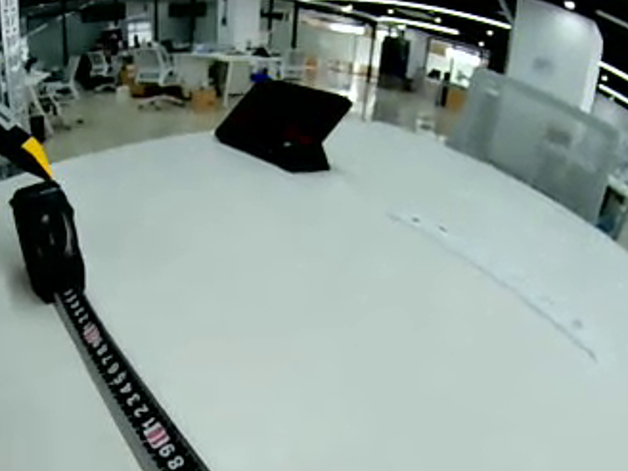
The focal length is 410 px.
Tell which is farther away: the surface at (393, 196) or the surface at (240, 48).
the surface at (240, 48)
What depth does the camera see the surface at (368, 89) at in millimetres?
5440 millimeters
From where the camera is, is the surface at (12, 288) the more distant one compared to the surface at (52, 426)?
yes
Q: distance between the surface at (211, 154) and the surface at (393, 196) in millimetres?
278 millimeters
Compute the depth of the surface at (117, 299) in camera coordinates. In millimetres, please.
281 millimeters
